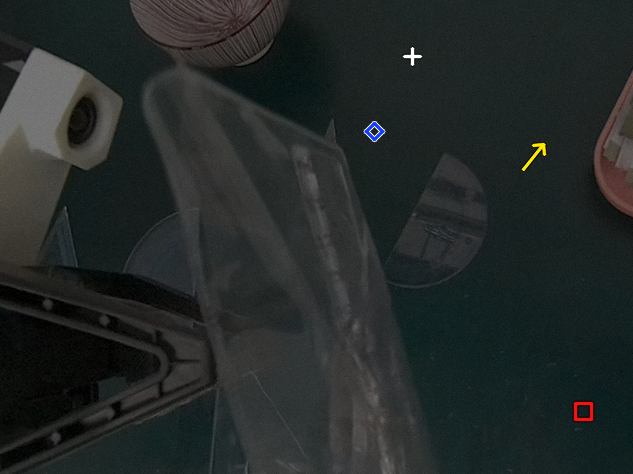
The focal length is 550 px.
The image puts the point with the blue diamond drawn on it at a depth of 39.5 centimeters.
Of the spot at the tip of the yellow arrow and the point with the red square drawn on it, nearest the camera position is the point with the red square drawn on it.
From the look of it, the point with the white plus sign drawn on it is 40.8 centimeters from the camera.
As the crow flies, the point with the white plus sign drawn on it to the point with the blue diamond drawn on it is 5.9 centimeters.
